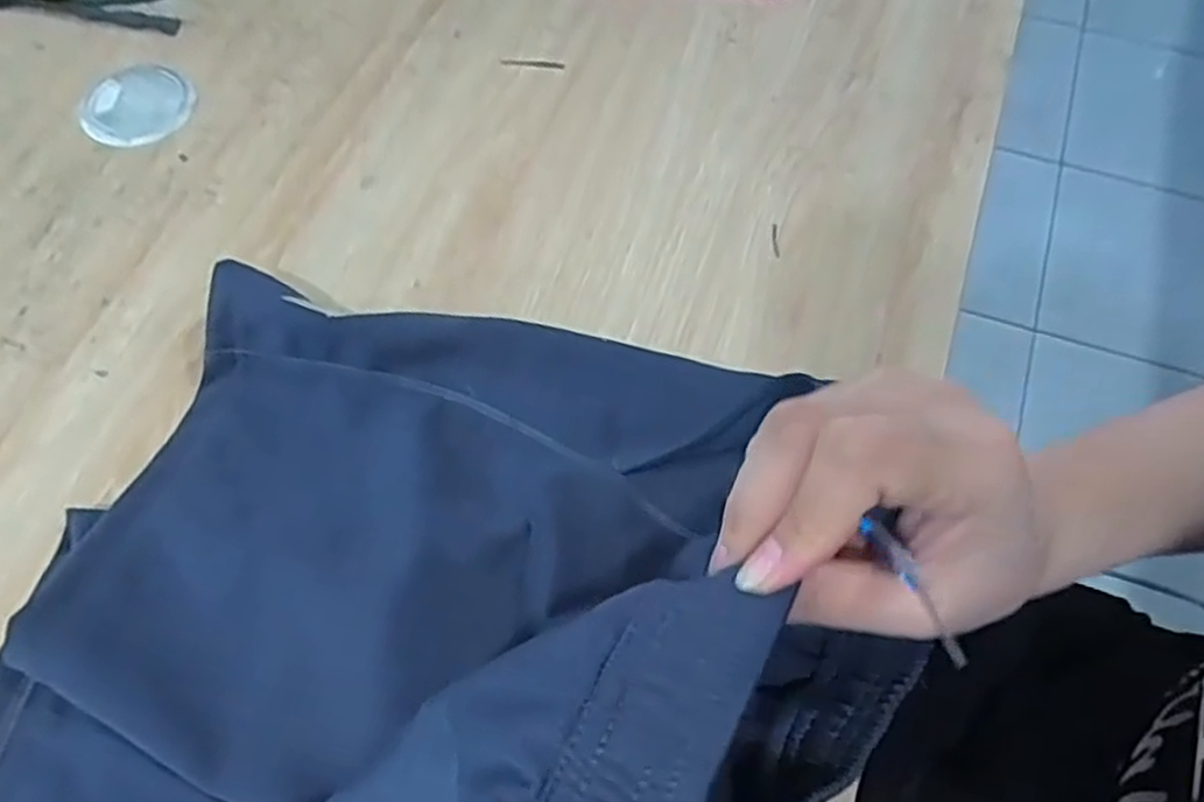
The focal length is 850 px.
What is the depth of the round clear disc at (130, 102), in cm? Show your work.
Endpoints: (80, 108), (194, 108)
Actual span ≈ 6.9 cm
Apparent span = 194 − 80 = 114 px
Depth = focal length × actual span ÷ apparent span = 850 × 6.9 ÷ 114 = 51.4 cm
